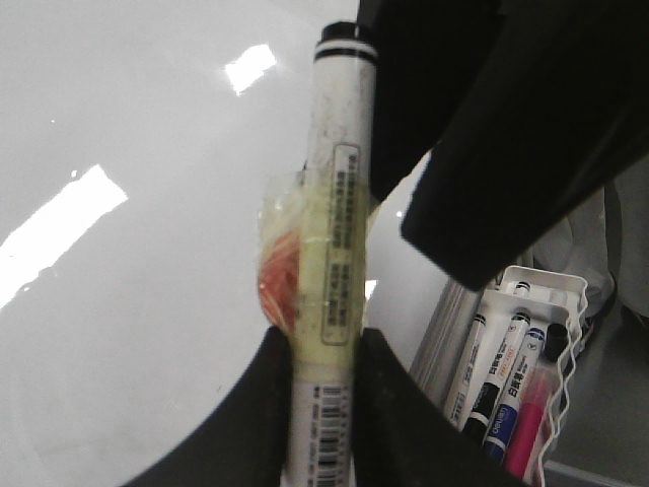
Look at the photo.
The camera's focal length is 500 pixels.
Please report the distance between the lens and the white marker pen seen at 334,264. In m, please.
Approx. 0.101m.
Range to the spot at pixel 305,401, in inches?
Approx. 3.9in.
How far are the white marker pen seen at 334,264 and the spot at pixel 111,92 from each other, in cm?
Approx. 20.3cm.
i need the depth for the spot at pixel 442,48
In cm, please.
Approx. 11.5cm.
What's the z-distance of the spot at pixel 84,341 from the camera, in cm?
Approx. 18.8cm.
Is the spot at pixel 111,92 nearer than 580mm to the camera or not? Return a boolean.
True
